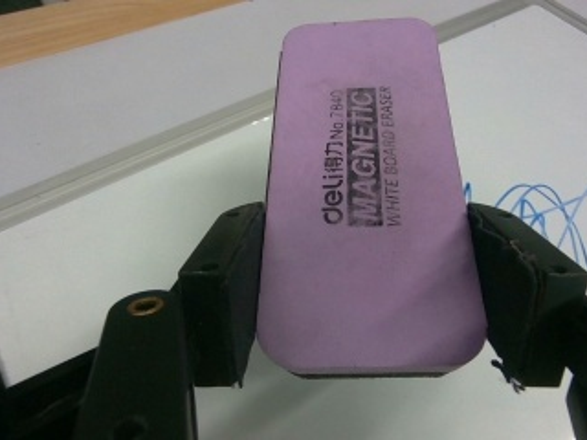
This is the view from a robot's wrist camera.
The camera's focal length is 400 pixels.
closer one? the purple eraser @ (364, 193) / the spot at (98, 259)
Of the purple eraser @ (364, 193) and the spot at (98, 259), the one in front from the camera's view is the purple eraser @ (364, 193).
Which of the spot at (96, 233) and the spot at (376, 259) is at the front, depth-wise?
Out of the spot at (96, 233) and the spot at (376, 259), closest to the camera is the spot at (376, 259).
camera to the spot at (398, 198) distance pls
Looking through the camera, the spot at (398, 198) is about 9.1 cm away.
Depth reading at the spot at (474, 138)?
The camera is separated from the spot at (474, 138) by 22.6 cm.
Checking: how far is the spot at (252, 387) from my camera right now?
The camera depth at the spot at (252, 387) is 15.0 cm.
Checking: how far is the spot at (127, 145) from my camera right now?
The spot at (127, 145) has a depth from the camera of 21.1 cm.
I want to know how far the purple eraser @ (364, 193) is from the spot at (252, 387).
distance from the purple eraser @ (364, 193) to the spot at (252, 387) is roughly 9.6 cm
